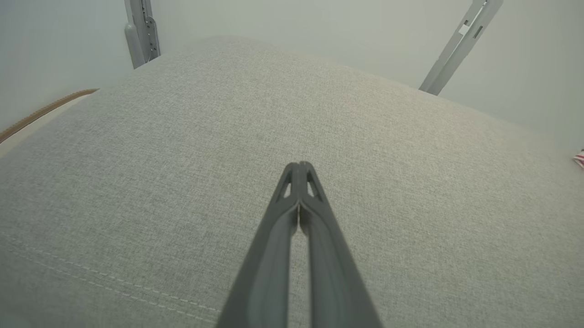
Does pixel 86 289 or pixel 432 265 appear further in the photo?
pixel 432 265

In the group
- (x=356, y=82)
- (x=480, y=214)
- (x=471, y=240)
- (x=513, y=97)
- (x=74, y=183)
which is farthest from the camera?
(x=513, y=97)

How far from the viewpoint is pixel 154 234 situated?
160 mm

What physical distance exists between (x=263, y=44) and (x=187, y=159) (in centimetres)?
34.4

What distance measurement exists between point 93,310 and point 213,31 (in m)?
0.841

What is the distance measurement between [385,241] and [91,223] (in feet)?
0.753

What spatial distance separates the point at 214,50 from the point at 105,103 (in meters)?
0.206

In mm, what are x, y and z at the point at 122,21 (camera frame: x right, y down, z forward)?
(-498, -401, 629)

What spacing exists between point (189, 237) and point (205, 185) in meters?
0.044

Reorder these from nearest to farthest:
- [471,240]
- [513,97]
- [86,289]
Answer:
[86,289] → [471,240] → [513,97]

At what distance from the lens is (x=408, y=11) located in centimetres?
62.7

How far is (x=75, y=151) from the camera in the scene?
0.611 feet

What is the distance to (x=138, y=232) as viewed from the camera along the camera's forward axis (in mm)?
158

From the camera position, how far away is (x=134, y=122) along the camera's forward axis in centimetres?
22.0

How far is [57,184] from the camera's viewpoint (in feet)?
0.541

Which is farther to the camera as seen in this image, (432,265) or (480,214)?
(480,214)

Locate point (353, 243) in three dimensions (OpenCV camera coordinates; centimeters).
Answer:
(5.2, 7.2, 18.3)

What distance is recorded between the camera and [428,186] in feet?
0.780

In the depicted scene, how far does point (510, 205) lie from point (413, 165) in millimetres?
121

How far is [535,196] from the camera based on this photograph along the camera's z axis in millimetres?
267

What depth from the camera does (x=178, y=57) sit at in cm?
34.8

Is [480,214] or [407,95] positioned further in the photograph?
[407,95]

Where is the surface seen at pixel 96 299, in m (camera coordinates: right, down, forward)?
(-0.124, 0.091, 0.134)
